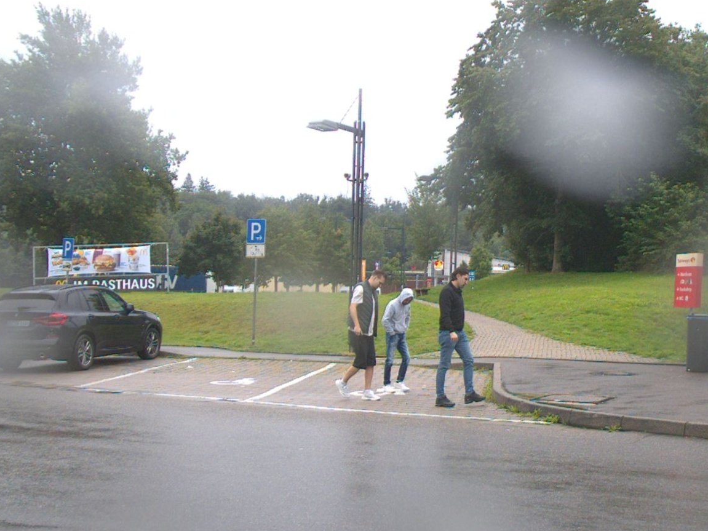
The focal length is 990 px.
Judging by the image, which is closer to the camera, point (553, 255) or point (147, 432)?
point (147, 432)

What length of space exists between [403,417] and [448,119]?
3478 centimetres

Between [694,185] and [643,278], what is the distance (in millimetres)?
5302

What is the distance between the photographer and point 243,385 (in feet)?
55.7

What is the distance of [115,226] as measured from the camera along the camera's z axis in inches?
2504

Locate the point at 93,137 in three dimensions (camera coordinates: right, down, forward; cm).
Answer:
(-1316, -619, 5190)

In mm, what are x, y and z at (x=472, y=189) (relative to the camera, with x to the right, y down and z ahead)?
(5638, -3434, 47156)

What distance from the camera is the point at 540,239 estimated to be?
164ft

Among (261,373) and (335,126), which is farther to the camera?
(335,126)

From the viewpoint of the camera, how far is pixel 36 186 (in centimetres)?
5338

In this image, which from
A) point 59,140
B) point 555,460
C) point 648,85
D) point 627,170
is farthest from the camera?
point 59,140

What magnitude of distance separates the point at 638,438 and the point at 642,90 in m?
32.9

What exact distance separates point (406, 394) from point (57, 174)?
43.0m

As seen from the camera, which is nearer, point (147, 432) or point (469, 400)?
point (147, 432)

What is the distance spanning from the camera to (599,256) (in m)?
54.2

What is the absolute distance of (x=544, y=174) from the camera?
1804 inches

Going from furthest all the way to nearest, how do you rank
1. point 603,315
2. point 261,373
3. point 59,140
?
point 59,140
point 603,315
point 261,373

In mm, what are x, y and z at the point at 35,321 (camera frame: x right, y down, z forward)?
(-6183, 1042, 19948)

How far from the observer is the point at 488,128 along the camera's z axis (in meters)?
43.0

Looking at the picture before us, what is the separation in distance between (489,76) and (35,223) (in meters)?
32.3

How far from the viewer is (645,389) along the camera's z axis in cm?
1404

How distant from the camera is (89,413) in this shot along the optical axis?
13.0 meters

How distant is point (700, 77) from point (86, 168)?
32046 millimetres
